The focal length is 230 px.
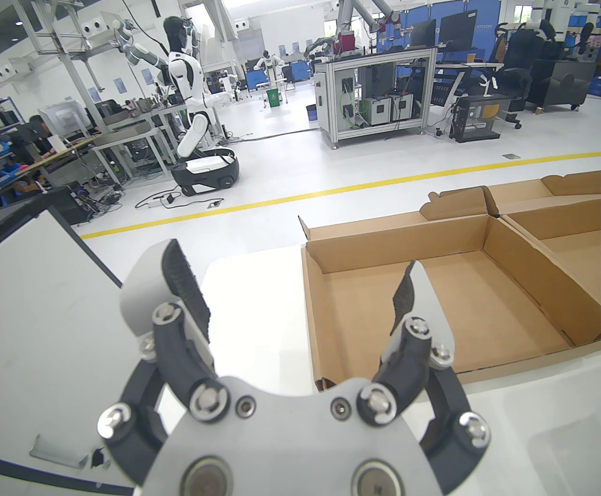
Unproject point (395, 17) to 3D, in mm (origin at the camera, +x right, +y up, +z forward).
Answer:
(1127, 2570, 2260)

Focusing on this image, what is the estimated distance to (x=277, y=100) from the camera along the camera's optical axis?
5455 mm

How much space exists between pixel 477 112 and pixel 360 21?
6.875 feet

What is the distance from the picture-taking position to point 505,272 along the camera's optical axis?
13.26 inches

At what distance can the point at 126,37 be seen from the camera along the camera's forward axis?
7.797 ft

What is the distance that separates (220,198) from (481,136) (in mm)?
2934

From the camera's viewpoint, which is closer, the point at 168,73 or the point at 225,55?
the point at 168,73

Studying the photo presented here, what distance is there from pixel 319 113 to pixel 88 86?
361.0 centimetres

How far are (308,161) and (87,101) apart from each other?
330.6 cm

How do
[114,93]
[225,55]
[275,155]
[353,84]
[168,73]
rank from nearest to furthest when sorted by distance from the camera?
[168,73], [353,84], [275,155], [114,93], [225,55]

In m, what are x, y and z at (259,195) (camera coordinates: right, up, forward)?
(-0.334, 0.557, 2.249)

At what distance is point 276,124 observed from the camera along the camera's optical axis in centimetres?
416.7

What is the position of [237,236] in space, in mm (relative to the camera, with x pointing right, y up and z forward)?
(-437, 118, 1785)

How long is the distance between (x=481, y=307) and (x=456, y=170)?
2200mm

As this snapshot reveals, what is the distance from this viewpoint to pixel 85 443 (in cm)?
32.9

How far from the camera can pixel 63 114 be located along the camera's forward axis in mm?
2791

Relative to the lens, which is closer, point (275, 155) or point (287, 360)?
point (287, 360)

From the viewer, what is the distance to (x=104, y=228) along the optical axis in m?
2.367

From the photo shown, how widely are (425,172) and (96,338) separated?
2443 millimetres

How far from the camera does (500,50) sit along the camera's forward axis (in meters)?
2.785

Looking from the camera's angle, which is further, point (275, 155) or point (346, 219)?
point (275, 155)

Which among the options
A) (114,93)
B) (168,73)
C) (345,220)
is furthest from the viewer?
(114,93)

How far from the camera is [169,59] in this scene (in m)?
1.881
